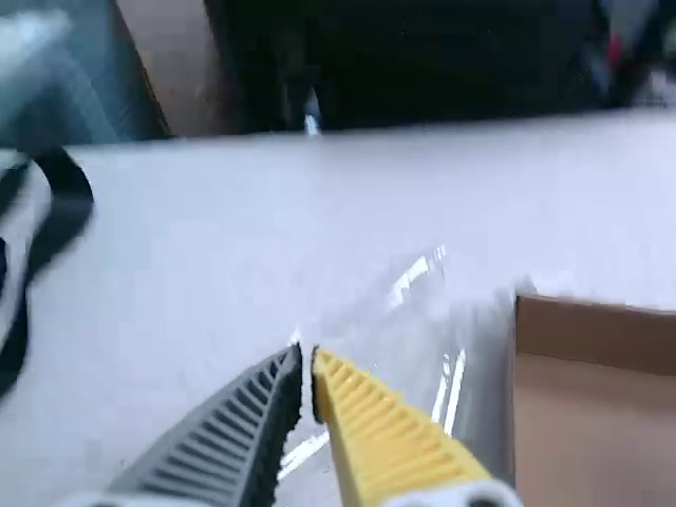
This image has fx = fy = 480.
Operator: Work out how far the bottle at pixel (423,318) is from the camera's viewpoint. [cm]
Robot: 34.4
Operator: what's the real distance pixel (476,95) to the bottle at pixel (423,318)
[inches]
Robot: 13.9
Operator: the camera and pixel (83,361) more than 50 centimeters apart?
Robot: No
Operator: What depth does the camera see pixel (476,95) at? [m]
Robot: 0.582
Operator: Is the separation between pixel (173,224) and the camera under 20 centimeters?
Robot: No
